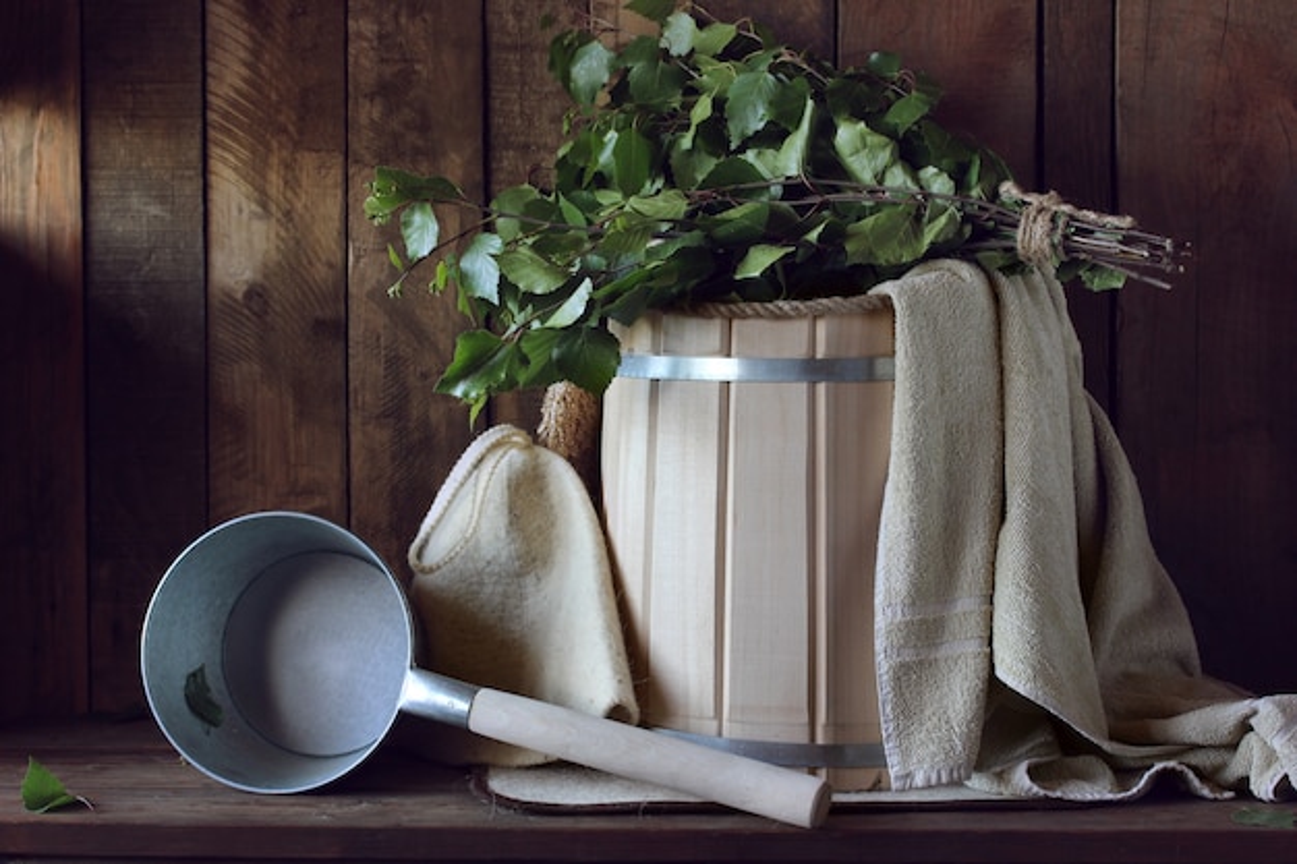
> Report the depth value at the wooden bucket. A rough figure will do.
approx. 1.5 metres
